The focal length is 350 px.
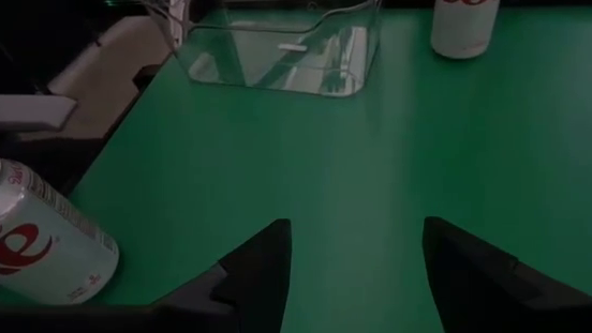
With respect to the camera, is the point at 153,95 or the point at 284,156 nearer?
the point at 284,156

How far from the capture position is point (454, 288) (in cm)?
8.1

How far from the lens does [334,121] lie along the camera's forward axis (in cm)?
37.2

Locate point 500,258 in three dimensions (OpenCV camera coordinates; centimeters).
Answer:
(4.5, 2.0, 7.3)

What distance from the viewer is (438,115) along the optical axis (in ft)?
1.161

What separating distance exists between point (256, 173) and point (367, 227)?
120mm

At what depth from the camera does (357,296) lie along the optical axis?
0.252 meters

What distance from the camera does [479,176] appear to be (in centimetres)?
29.9

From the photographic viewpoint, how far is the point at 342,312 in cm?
24.7

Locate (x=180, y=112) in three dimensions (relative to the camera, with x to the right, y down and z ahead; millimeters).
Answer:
(-136, -63, 424)

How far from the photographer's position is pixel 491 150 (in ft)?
1.029

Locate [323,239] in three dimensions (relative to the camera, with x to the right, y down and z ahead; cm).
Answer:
(2.3, 6.0, 28.7)

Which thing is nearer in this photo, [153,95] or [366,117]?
[366,117]

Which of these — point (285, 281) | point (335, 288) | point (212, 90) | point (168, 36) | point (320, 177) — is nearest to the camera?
point (285, 281)

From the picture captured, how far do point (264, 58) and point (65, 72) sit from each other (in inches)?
87.77

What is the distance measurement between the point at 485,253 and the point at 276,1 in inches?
21.93

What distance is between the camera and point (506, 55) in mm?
396

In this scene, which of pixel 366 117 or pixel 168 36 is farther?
pixel 168 36

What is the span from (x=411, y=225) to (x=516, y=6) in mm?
375

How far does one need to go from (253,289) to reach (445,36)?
0.403 meters

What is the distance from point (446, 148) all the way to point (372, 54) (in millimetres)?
166

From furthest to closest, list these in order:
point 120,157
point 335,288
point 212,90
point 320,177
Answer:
point 212,90 → point 120,157 → point 320,177 → point 335,288

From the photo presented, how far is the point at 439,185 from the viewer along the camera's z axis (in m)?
0.300
